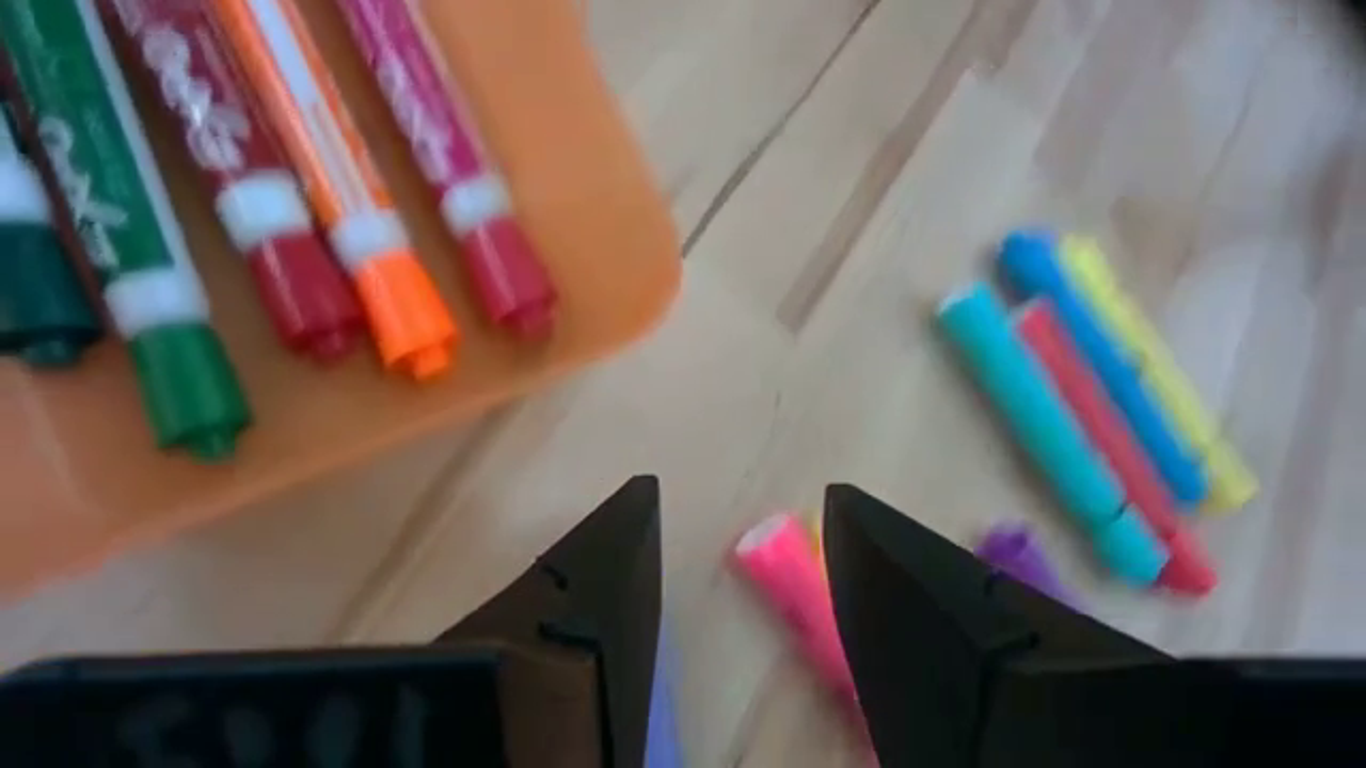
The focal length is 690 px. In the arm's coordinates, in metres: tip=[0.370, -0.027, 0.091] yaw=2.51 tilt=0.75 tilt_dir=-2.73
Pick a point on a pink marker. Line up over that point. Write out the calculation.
Pink marker: pixel (795, 598)
Spot straight below the gripper: (593, 542)
Error right in the picture: about 0.051 m
Error up in the picture: about -0.015 m
Picture right, in the arm's axes = (cos(yaw), sin(yaw)) = (cos(2.51), sin(2.51)) = (-0.807, 0.590)
Picture up, in the arm's axes = (-sin(yaw), cos(yaw)) = (-0.590, -0.807)
Move = error right * picture right + error up * picture up = 0.051 * (-0.807, 0.590) + (-0.015) * (-0.590, -0.807) = (-0.032, 0.042) m
Goal = tip + move = (0.370, -0.027) + (-0.032, 0.042) = (0.338, 0.015) m
Length of the move = sqrt((-0.032)^2 + 0.042^2) = 0.053 m
Lined up to begin with (within 0.02 m)? 0.053 >= 0.02, so no
